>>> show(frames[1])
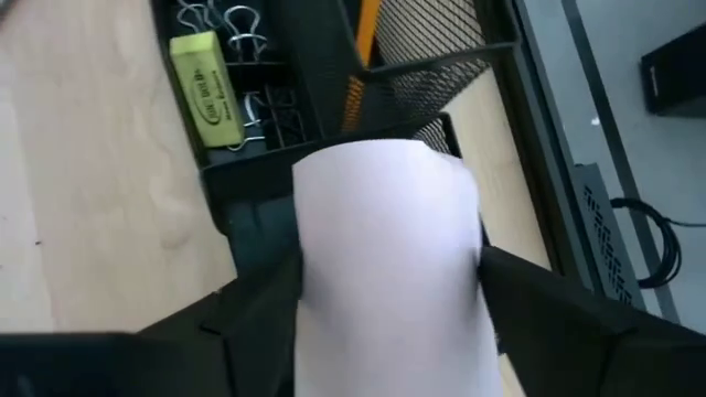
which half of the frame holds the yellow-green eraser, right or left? left
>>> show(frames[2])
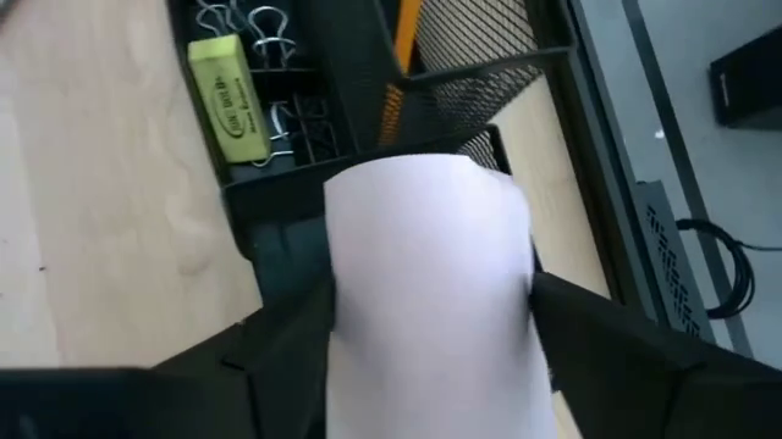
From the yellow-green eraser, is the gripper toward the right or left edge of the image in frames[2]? right
